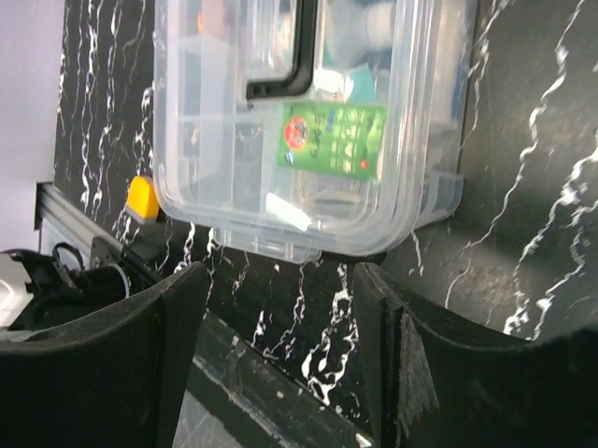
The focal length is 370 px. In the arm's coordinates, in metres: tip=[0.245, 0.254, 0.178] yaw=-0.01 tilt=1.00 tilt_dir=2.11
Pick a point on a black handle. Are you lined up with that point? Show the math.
Black handle: at (297, 81)
Spot straight below the gripper: (415, 237)
Gap right in the picture ≈ -0.011 m
Gap up in the picture ≈ 0.082 m
Picture right, in the arm's axes = (cos(yaw), sin(yaw)) = (cos(-0.01), sin(-0.01)) = (1.000, -0.010)
Picture up, in the arm's axes = (-sin(yaw), cos(yaw)) = (0.010, 1.000)
Move = gap right · picture right + gap up · picture up = -0.011 · (1.000, -0.010) + 0.082 · (0.010, 1.000) = (-0.010, 0.082) m
Goal = tip + move = (0.245, 0.254) + (-0.010, 0.082) = (0.235, 0.336) m
Distance to move = √((-0.010)² + 0.082²) = 0.083 m
Lined up (within 0.02 m)? 0.083 ≥ 0.02, so no
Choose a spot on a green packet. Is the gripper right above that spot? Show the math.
Green packet: at (327, 137)
Spot straight below the gripper: (415, 237)
Gap right in the picture ≈ 0.002 m
Gap up in the picture ≈ 0.056 m
Picture right, in the arm's axes = (cos(yaw), sin(yaw)) = (cos(-0.01), sin(-0.01)) = (1.000, -0.010)
Picture up, in the arm's axes = (-sin(yaw), cos(yaw)) = (0.010, 1.000)
Move = gap right · picture right + gap up · picture up = 0.002 · (1.000, -0.010) + 0.056 · (0.010, 1.000) = (0.003, 0.056) m
Goal = tip + move = (0.245, 0.254) + (0.003, 0.056) = (0.248, 0.310) m
Distance to move = √(0.003² + 0.056²) = 0.056 m
Lined up (within 0.02 m)? 0.056 ≥ 0.02, so no
